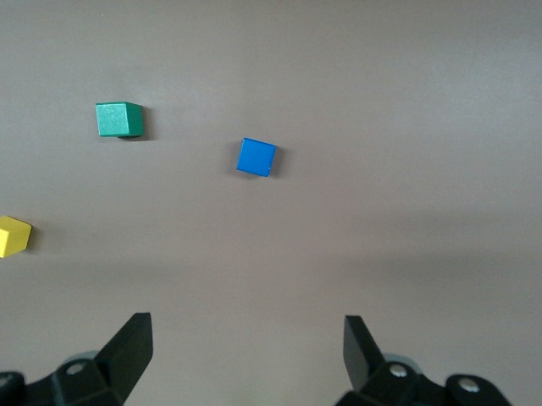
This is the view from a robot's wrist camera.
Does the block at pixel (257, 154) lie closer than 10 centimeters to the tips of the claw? No
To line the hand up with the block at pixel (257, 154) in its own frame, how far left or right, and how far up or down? Left by 1.0 centimeters and up by 9.5 centimeters
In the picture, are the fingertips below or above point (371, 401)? Above
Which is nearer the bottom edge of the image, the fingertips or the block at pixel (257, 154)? The fingertips
